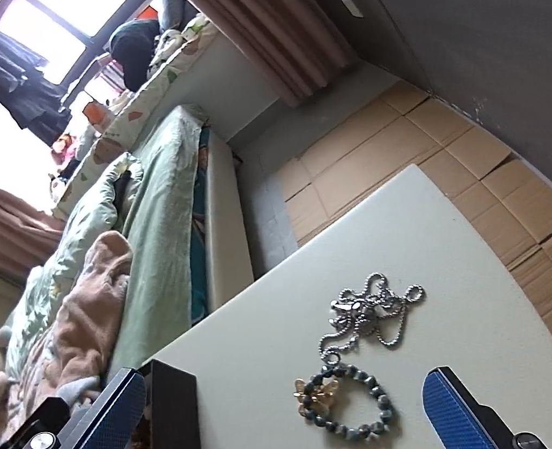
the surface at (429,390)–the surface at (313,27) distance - 1.60 m
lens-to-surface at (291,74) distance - 1.45 m
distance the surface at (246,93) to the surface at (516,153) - 1.31 m
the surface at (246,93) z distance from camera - 1.64 m
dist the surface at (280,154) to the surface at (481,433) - 1.48 m
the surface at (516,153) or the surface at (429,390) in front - the surface at (429,390)
